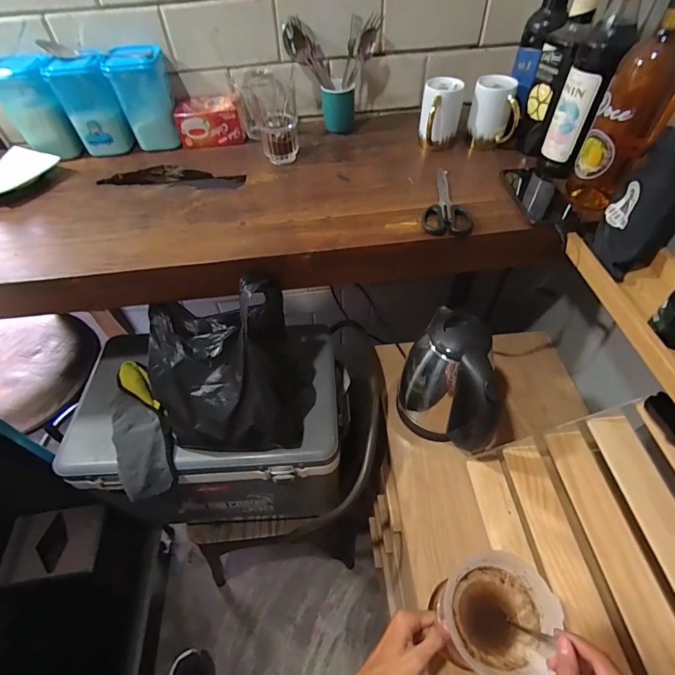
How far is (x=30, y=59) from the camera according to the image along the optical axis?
26.26 inches

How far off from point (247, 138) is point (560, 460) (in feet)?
2.62

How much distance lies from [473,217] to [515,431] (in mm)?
398

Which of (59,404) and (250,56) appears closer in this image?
(250,56)

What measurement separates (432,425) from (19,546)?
0.99m

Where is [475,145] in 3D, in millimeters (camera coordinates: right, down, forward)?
(256, -355, 718)

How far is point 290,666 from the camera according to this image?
1.06 m

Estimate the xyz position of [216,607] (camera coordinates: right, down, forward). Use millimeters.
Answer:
(-359, 799, 1148)

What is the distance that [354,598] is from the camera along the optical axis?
1168mm

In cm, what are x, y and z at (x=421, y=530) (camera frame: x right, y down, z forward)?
(13.5, 31.0, 62.3)

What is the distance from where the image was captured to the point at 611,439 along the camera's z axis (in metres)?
0.56

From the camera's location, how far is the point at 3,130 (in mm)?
756

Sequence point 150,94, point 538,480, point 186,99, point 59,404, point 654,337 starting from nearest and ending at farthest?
1. point 654,337
2. point 538,480
3. point 150,94
4. point 186,99
5. point 59,404

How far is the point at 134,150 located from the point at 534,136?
0.74 m

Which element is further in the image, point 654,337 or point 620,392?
point 620,392

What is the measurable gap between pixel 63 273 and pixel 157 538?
87.7cm

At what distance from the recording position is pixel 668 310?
45.2 centimetres

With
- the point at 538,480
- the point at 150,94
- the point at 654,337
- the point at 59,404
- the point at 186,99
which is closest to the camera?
the point at 654,337

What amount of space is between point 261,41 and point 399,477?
0.83m

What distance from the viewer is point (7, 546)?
912 mm

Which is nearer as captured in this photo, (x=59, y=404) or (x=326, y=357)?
(x=326, y=357)

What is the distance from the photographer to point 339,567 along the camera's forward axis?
1.22m

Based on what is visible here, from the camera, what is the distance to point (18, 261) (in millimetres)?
568
